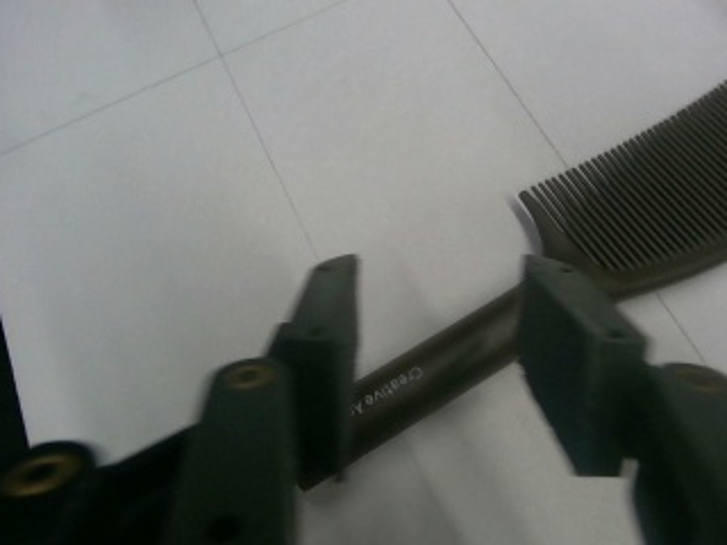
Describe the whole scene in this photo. A dark comb with a long handle lies diagonally on a pale surface marked with thin lines. In the foreground, the two dark, blurry fingers of a gripper reach in from the bottom, on either side of part of the handle.
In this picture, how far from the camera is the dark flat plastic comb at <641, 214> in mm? 153 mm
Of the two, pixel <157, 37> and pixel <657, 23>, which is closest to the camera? Pixel <657, 23>
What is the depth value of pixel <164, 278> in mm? 177 mm
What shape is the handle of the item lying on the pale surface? The handle is long, narrow and mostly straight.
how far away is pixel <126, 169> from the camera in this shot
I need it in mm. 193 mm
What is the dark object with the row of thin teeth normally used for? It is a comb, normally used for detangling and styling hair.
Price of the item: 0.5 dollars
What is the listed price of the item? The listed price is 0.5 dollars.
